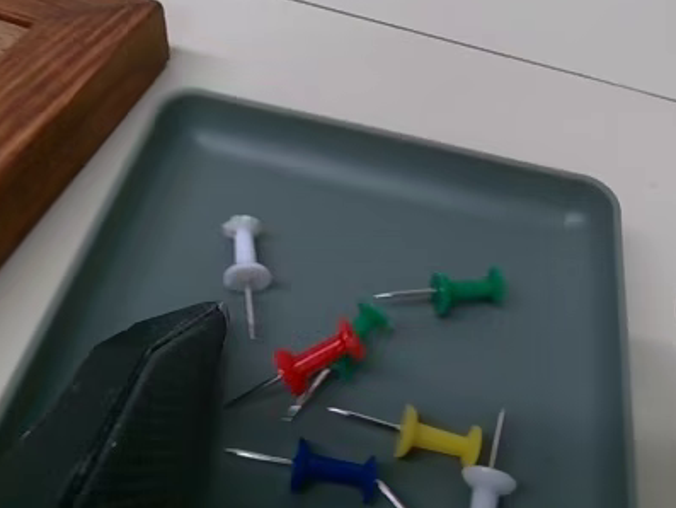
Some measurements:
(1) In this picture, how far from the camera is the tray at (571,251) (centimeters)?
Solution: about 14.7 cm
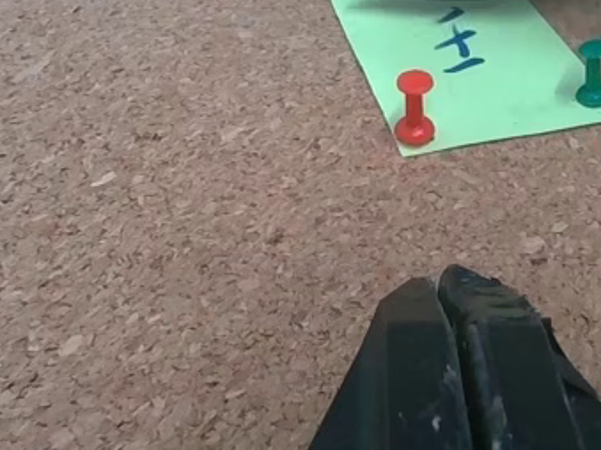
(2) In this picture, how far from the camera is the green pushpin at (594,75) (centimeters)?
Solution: about 14.1 cm
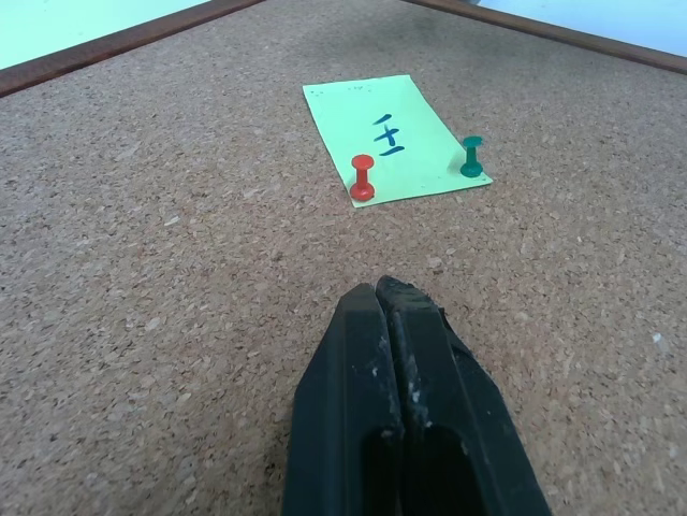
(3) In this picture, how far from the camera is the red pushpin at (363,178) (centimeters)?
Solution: about 13.3 cm
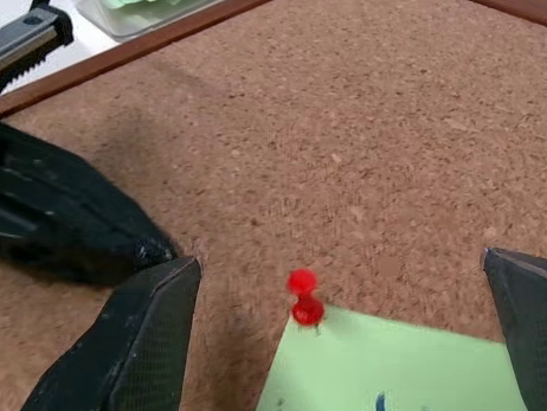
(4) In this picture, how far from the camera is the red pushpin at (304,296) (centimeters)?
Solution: about 10.5 cm
